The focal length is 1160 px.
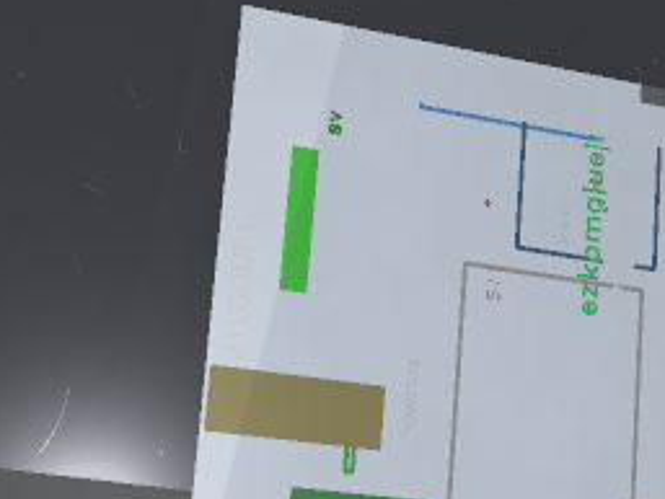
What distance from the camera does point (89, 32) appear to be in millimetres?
293

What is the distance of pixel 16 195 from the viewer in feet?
0.916

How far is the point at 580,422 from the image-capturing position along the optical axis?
31.5 centimetres

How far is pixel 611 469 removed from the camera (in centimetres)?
31.5

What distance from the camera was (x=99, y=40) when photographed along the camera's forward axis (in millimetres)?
293

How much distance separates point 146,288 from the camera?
0.935ft

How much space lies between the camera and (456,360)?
0.307 m

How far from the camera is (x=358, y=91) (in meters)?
0.312

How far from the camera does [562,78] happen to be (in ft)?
1.092
